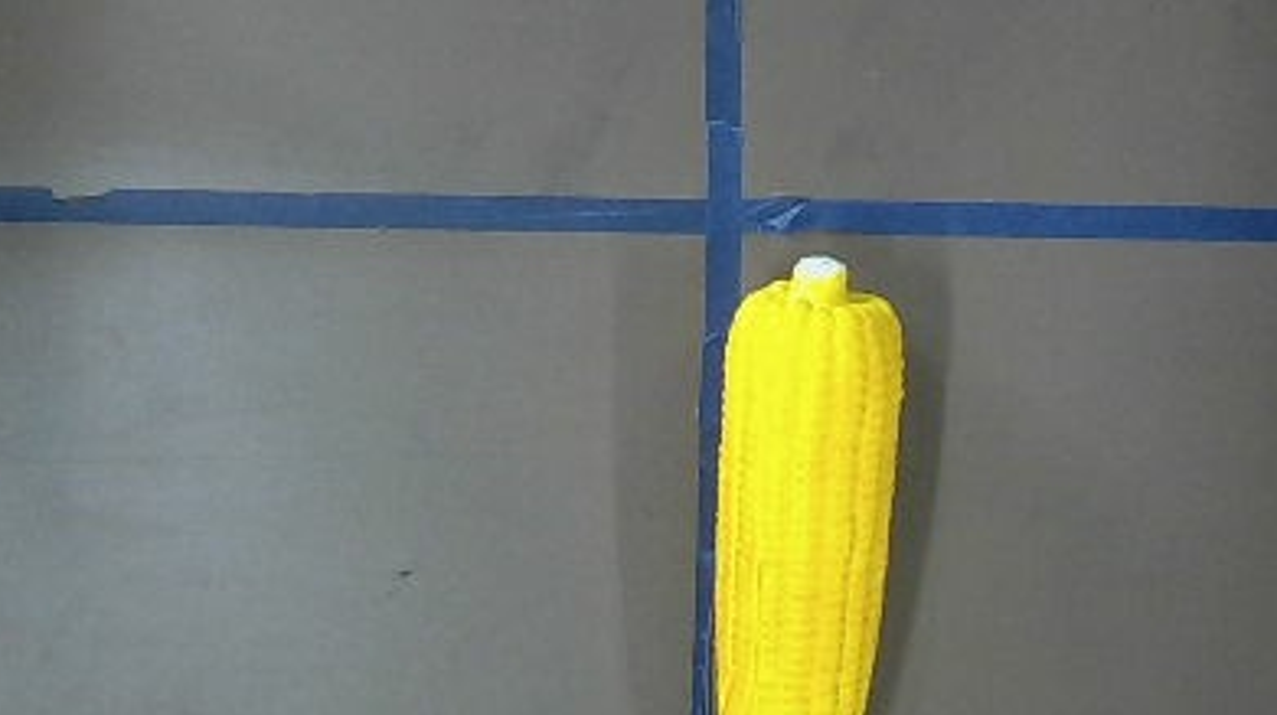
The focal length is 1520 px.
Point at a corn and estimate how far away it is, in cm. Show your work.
Location: (814, 357)
Opposite edges: (716, 568), (882, 579)
Size in pixels = sqrt((882 - 716)^2 + (579 - 568)^2) = 166 px
True size ≈ 4.6 cm
Depth = focal length * true size / size in pixels = 1520 * 4.6 / 166 = 42.1 cm
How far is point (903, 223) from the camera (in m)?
0.439
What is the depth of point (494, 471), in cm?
45.0
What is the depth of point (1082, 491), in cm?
45.8
